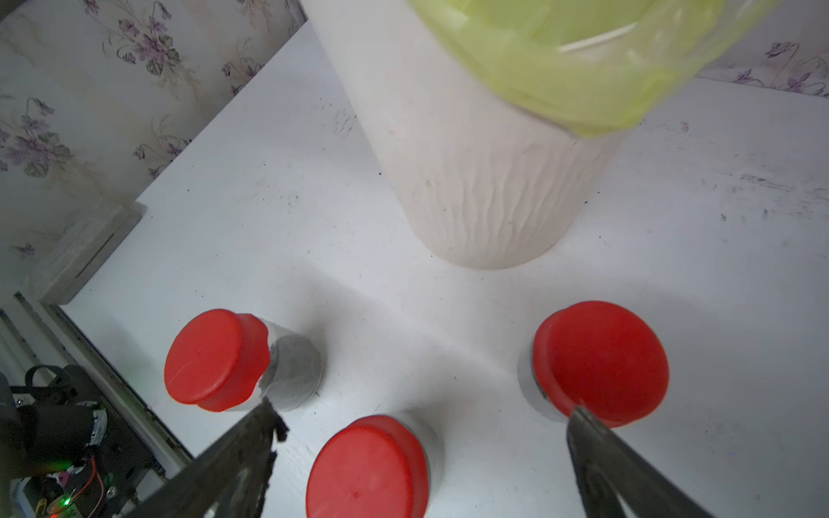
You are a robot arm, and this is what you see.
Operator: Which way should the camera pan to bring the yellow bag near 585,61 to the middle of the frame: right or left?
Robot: right
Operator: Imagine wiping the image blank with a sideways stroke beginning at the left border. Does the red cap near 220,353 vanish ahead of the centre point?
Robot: yes
